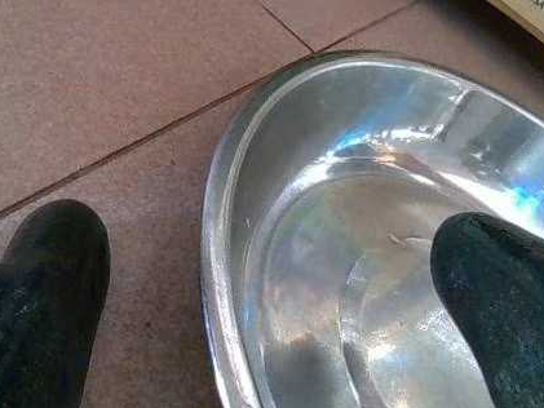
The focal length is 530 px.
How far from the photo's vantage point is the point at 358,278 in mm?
141

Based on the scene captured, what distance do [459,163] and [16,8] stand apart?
14.8cm

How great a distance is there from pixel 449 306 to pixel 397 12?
0.597ft

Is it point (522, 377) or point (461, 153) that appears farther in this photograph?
point (461, 153)

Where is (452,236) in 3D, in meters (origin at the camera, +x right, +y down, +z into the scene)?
(0.034, 0.006, 0.098)

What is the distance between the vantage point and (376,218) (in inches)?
6.19

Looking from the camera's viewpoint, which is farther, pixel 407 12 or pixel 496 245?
pixel 407 12

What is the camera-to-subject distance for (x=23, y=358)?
61 millimetres

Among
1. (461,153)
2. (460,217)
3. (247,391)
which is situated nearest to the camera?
(247,391)

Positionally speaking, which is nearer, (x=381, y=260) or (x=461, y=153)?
(x=381, y=260)

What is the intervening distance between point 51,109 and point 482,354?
11.4 centimetres

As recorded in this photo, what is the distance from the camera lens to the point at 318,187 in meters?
0.151

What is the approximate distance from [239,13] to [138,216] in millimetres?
100

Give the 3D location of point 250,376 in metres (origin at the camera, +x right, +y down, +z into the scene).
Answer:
(-0.003, 0.026, 0.077)

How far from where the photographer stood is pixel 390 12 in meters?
0.241

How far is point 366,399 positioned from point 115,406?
0.057m

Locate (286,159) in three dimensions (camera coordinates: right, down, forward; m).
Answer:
(0.004, -0.012, 0.137)

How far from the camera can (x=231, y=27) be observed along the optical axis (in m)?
0.184

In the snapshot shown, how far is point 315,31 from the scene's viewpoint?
0.206 m

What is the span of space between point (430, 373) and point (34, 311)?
101 millimetres

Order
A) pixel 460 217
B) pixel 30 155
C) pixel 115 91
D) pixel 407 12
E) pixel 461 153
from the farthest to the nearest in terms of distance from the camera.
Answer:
pixel 407 12 → pixel 461 153 → pixel 115 91 → pixel 30 155 → pixel 460 217

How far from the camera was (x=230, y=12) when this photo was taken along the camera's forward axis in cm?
18.8

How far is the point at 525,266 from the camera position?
78 millimetres
